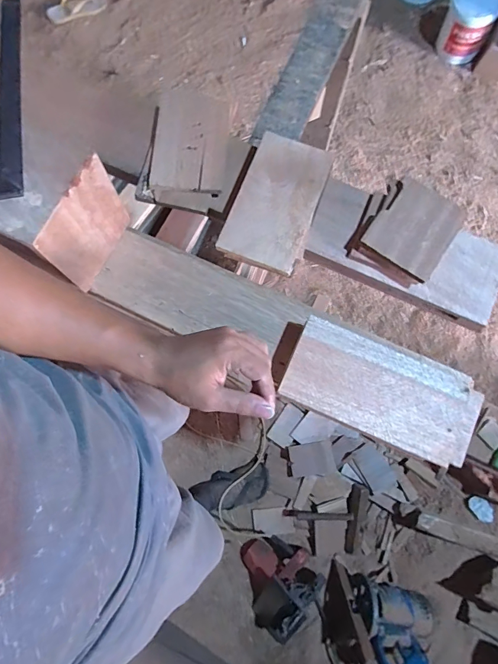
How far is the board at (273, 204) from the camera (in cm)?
56.1
